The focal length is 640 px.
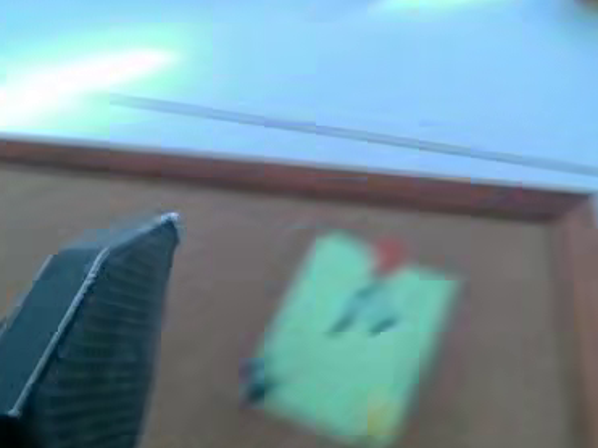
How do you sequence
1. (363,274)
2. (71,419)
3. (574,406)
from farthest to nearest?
(363,274) → (574,406) → (71,419)

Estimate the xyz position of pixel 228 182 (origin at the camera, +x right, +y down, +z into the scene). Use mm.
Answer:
(-30, -18, 274)

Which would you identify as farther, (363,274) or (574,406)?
(363,274)

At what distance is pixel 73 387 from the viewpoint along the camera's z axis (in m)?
0.065

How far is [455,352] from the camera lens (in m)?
0.211

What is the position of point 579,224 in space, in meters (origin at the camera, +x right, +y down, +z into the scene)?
(0.109, 0.000, 0.244)

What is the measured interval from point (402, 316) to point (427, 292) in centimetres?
1.4

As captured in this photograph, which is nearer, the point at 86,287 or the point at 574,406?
the point at 86,287

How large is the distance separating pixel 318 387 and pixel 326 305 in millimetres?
32

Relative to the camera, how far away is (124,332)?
0.259 ft

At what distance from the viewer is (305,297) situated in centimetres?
23.2

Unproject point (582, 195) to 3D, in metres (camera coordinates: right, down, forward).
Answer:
(0.114, -0.011, 0.254)

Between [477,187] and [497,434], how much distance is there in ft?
0.345

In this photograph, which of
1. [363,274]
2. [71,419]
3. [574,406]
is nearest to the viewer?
[71,419]

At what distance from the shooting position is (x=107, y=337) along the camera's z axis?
73 millimetres

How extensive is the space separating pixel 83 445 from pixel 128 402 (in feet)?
0.042

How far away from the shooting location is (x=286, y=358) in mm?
215

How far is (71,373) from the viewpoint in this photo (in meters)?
0.065

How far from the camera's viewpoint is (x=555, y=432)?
0.188 metres

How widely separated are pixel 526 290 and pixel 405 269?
0.043 metres

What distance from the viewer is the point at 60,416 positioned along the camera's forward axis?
6.3 cm

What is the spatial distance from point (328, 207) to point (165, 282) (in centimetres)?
16.7
